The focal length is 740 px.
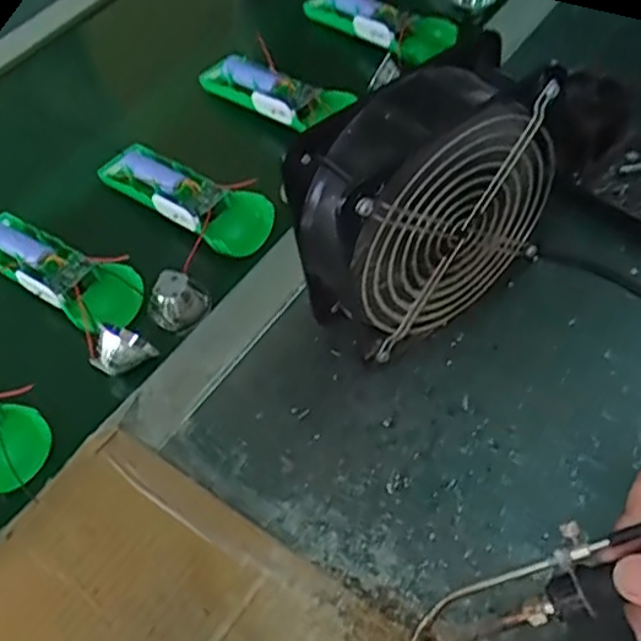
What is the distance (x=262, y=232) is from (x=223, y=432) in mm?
138

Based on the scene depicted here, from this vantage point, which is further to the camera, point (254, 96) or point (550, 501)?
point (254, 96)

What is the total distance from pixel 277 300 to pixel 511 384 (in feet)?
0.485

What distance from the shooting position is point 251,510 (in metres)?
0.395

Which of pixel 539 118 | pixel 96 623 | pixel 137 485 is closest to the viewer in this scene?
pixel 539 118

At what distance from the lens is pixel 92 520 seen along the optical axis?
391 mm

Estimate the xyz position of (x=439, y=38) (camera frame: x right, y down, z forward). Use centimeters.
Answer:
(7.8, -18.5, 48.6)

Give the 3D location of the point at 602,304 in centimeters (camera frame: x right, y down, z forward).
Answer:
(16.0, -0.9, 42.2)

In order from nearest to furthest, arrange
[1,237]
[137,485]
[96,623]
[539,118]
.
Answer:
[539,118], [96,623], [137,485], [1,237]

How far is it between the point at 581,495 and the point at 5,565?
0.295m

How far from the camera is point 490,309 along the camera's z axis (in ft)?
1.434

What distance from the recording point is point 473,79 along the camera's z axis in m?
0.337

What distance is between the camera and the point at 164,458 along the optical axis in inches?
16.15

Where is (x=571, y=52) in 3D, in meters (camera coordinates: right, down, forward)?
(0.128, -0.137, 0.378)

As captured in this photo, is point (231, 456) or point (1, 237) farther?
point (1, 237)

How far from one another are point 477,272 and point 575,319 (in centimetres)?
6.4

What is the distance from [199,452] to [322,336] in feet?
0.322

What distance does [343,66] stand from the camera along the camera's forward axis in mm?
554

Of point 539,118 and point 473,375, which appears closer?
point 539,118

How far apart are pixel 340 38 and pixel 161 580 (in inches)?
15.32

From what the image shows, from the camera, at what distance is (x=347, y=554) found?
376 mm

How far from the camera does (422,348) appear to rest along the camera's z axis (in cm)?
43.5

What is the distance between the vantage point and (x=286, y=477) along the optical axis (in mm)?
402
